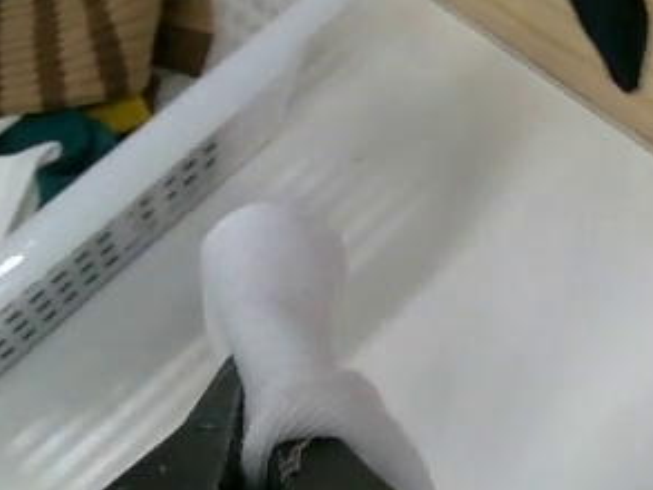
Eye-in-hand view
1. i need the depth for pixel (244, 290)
15.3 cm.
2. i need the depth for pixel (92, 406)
32.7 cm.
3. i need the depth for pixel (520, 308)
33.8 cm.
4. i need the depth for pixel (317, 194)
36.7 cm.
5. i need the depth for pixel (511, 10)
37.9 cm.
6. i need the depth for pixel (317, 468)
9.6 cm.
